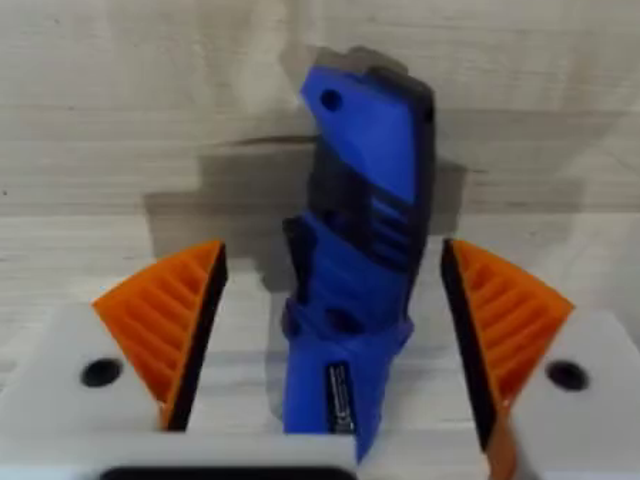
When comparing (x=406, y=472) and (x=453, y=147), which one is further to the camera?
(x=406, y=472)

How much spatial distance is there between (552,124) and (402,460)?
21.1 cm

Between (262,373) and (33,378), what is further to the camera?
(262,373)

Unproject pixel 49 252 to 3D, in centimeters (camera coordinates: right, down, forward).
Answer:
(-11.4, 0.5, 22.0)

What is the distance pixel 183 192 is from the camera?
211 mm

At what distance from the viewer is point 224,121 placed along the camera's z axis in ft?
0.65

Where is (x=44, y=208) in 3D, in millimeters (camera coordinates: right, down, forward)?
(-110, -13, 209)

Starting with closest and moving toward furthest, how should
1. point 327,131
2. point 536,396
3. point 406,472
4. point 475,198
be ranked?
point 536,396 < point 327,131 < point 475,198 < point 406,472

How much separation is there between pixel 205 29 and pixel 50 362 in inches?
4.64

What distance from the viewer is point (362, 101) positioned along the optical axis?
0.17 metres

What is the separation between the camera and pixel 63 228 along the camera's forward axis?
21.4 centimetres

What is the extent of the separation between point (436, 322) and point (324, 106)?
0.13m

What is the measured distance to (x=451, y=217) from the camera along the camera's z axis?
226 millimetres

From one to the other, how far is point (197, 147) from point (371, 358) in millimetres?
110

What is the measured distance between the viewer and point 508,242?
0.24 metres

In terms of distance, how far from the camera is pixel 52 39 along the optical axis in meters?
0.18

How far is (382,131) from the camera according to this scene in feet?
0.55

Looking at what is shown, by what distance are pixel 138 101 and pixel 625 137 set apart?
19.3 cm

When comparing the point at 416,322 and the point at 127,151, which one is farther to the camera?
the point at 416,322

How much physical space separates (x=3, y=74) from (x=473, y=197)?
18.5cm

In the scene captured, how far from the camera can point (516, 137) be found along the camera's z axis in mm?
210

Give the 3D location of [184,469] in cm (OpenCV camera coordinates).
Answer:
(-2.9, 4.9, 11.0)

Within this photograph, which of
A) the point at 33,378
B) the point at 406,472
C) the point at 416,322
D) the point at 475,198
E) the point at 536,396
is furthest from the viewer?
the point at 406,472
